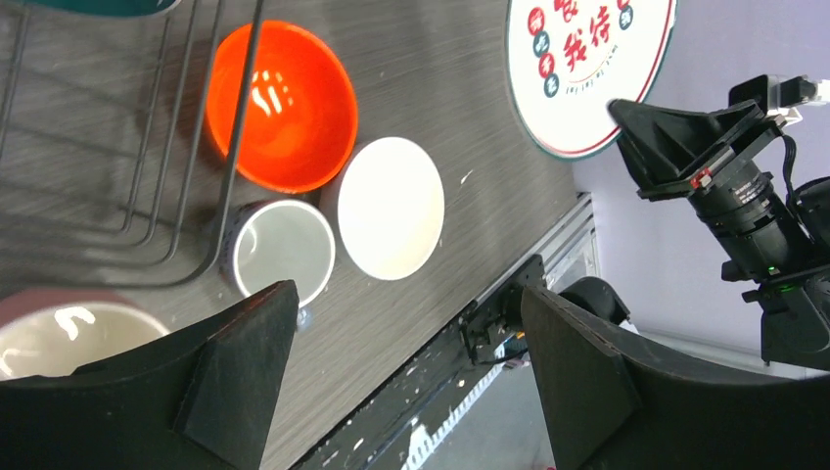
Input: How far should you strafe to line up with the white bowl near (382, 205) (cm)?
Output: Centering the tool tip on the white bowl near (382, 205) calls for a sideways translation of 2.5 cm to the left.
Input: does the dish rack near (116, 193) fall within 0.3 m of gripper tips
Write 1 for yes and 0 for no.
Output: 1
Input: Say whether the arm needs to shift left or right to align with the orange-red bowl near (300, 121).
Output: Relative to the end effector, the orange-red bowl near (300, 121) falls on the left.
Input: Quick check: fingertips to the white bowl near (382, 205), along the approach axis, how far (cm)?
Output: The forward offset of the white bowl near (382, 205) from the gripper's fingertips along the approach axis is 17.8 cm.
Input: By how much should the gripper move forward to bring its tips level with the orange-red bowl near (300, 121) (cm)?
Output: For the fingertips to be even with the orange-red bowl near (300, 121), the arm must advance 19.0 cm.
